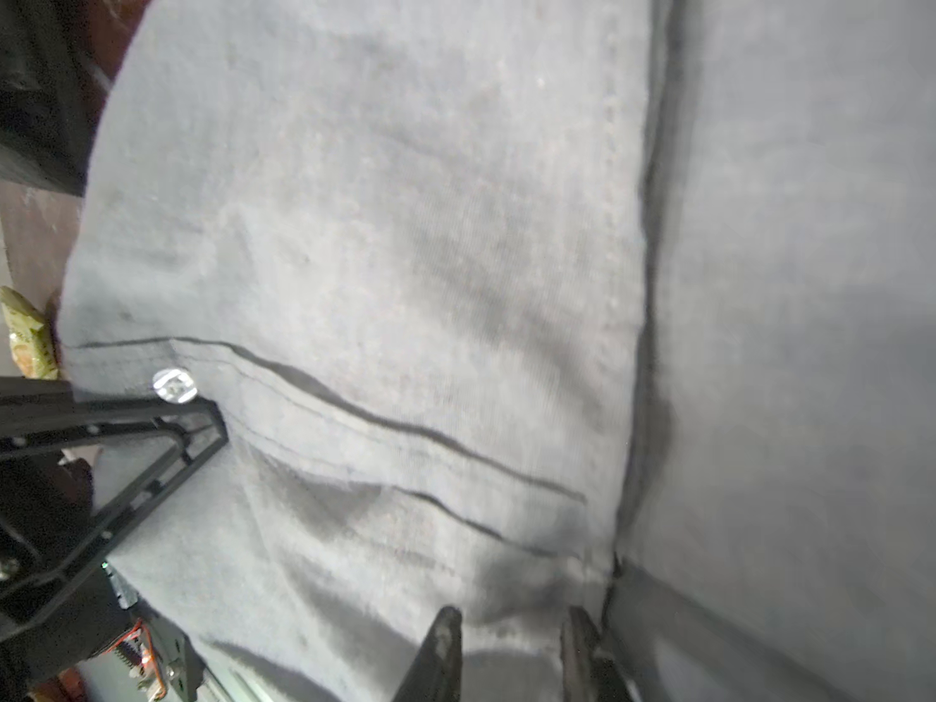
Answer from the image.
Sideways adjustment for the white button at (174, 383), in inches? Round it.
left 4 in

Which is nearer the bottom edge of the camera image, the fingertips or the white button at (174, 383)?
the fingertips

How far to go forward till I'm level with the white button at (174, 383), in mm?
64 mm

